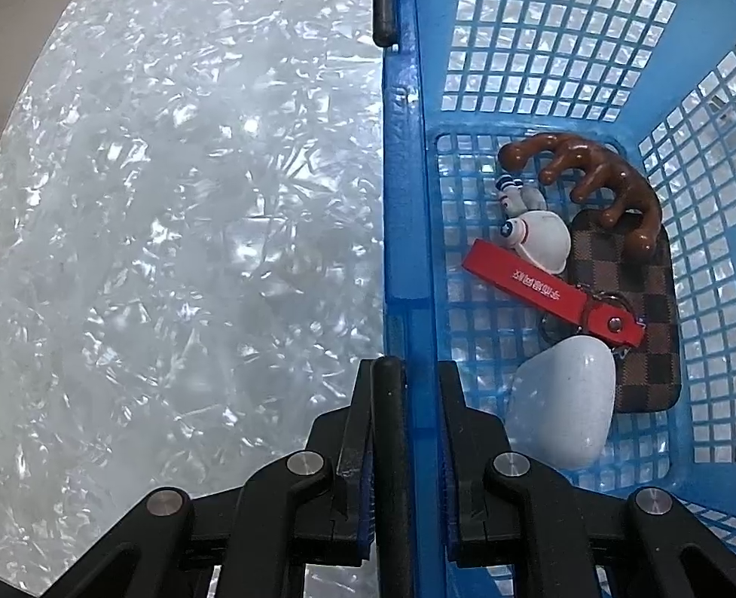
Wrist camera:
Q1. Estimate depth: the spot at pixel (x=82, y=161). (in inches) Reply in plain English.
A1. Seen from the camera, the spot at pixel (x=82, y=161) lies at a depth of 10.2 in.

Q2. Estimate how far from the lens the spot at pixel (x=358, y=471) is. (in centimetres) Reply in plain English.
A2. The spot at pixel (x=358, y=471) is at a depth of 7.9 cm.

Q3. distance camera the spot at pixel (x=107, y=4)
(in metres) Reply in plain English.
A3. The spot at pixel (x=107, y=4) sits 0.306 m from the camera.

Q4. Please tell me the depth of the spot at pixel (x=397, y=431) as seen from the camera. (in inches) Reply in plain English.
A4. The estimated depth of the spot at pixel (x=397, y=431) from the camera is 3.6 in.

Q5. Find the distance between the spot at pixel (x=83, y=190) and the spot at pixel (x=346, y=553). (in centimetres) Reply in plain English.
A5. Straight-line distance, the spot at pixel (x=83, y=190) to the spot at pixel (x=346, y=553): 28.2 cm.

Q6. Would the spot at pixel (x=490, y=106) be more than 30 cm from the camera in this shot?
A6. No

